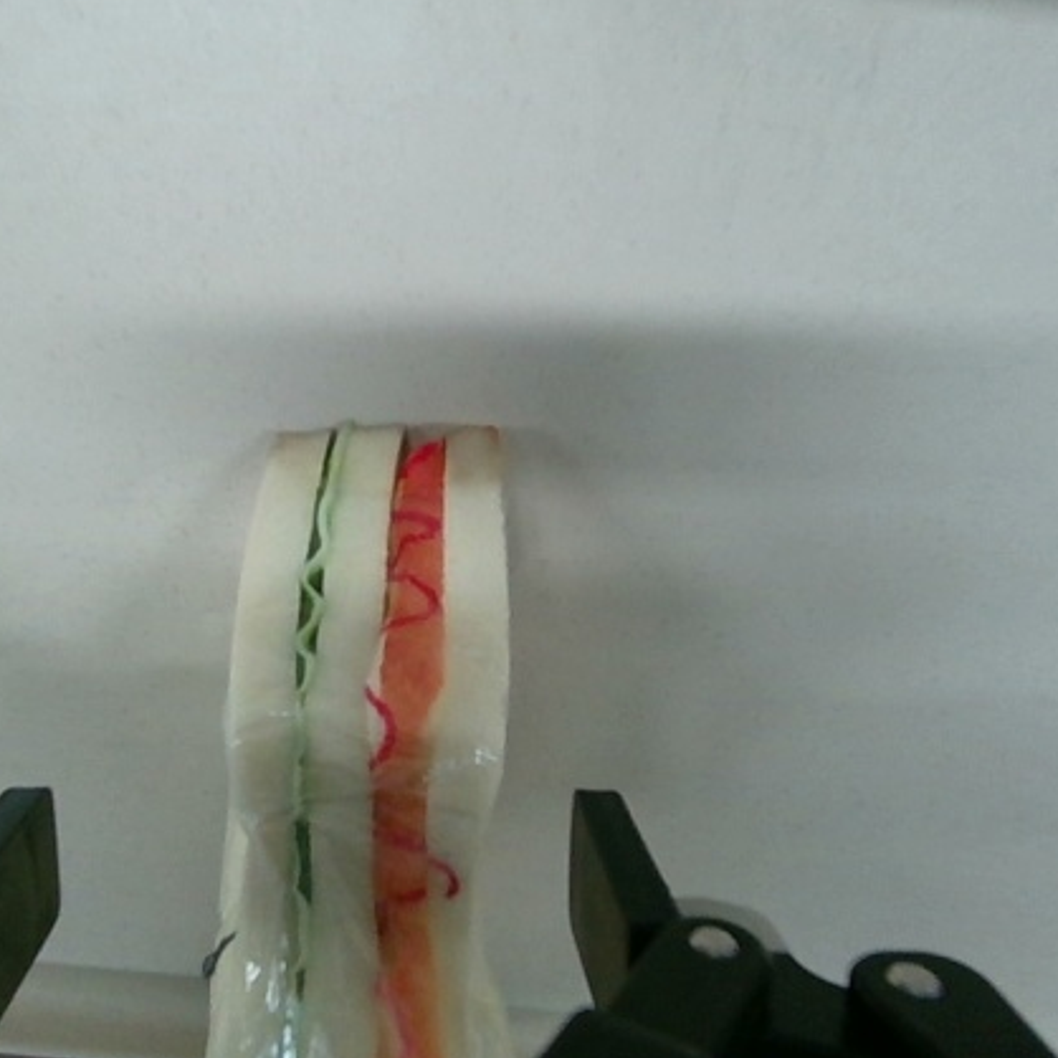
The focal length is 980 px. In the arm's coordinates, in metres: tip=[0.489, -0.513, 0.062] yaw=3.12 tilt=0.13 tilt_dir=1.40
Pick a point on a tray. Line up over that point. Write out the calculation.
Tray: pixel (793, 208)
Spot straight below the gripper: (321, 813)
Error right in the picture ≈ 0.090 m
Error up in the picture ≈ 0.096 m
Picture right, in the arm's axes = (cos(yaw), sin(yaw)) = (cos(3.12), sin(3.12)) = (-1.000, 0.022)
Picture up, in the arm's axes = (-sin(yaw), cos(yaw)) = (-0.022, -1.000)
Move = error right × picture right + error up × picture up = 0.090 × (-1.000, 0.022) + 0.096 × (-0.022, -1.000) = (-0.092, -0.094) m
Target = tip + move = (0.489, -0.513) + (-0.092, -0.094) = (0.397, -0.607) m
Distance to move = √((-0.092)² + (-0.094)²) = 0.132 m
Lined up to begin with (within 0.02 m)? 0.132 ≥ 0.02, so no
